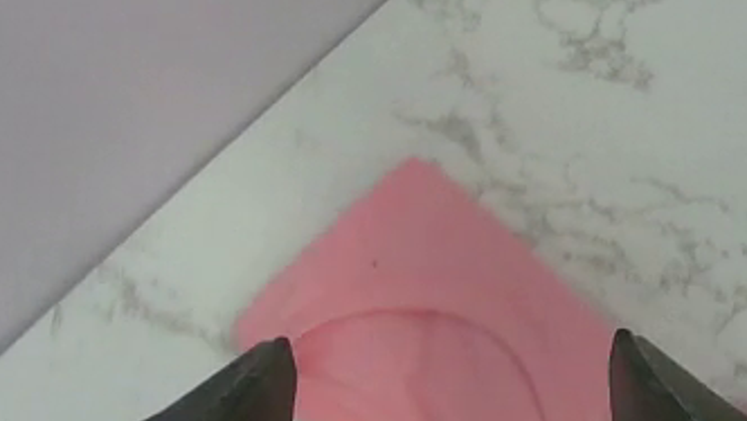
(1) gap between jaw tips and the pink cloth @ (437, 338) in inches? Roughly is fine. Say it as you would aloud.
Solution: Nine inches
